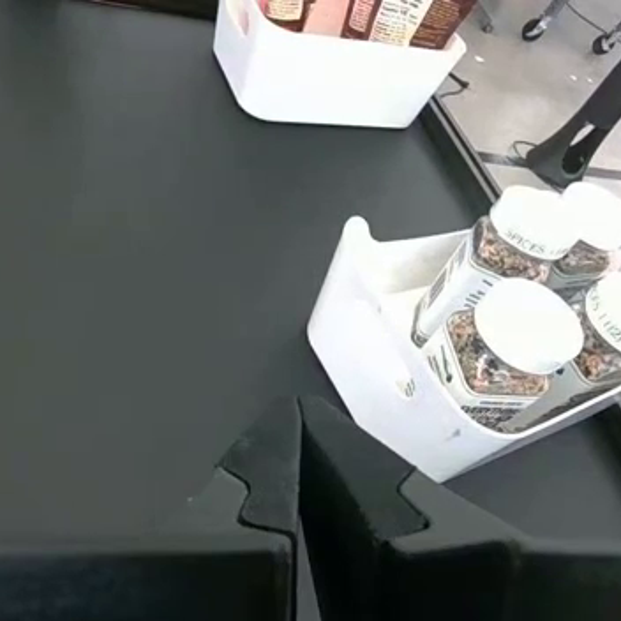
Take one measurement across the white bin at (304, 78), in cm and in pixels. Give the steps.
Real size ≈ 20.1 cm
Edge pixels: (214, 52), (435, 90)
Size in pixels = √((435 - 214)² + (90 - 52)²) = 224 px
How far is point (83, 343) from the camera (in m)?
0.311
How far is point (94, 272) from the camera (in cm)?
34.1
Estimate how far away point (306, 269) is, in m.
0.395
